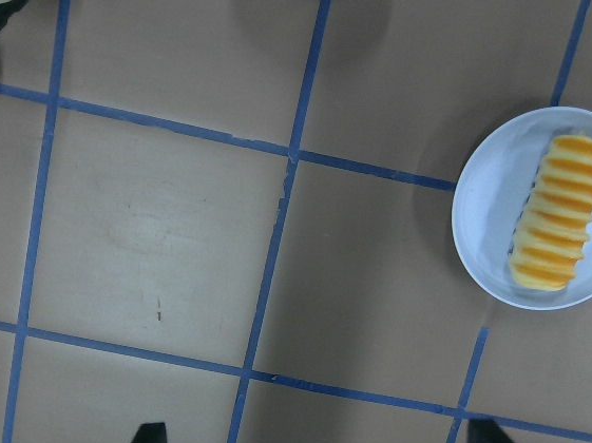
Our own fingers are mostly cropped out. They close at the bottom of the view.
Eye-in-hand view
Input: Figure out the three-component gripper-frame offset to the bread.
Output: Right by 9.9 in, up by 1.6 in, forward by 12.6 in.
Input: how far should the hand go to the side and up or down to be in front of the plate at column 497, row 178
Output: Right by 8.2 in, up by 3.8 in.
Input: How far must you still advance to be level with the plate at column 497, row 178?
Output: Roughly 13.8 in.
